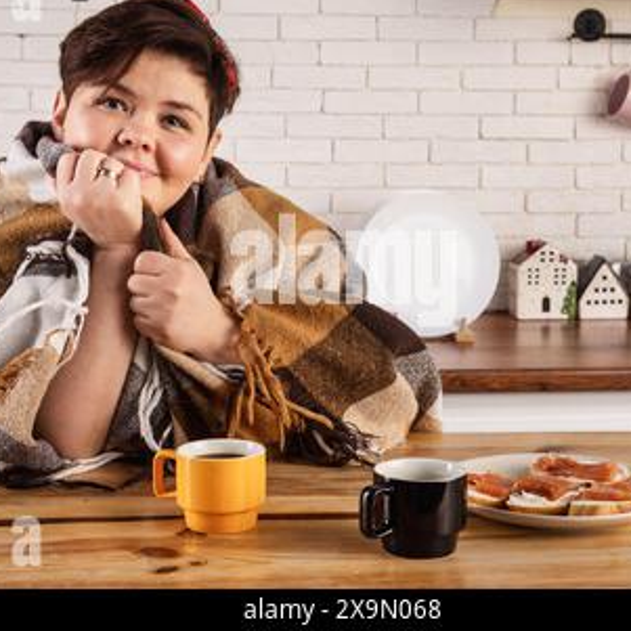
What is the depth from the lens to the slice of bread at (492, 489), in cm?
154.7
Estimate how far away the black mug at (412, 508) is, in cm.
138.0
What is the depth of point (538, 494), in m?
1.508
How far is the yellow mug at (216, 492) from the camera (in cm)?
145.4
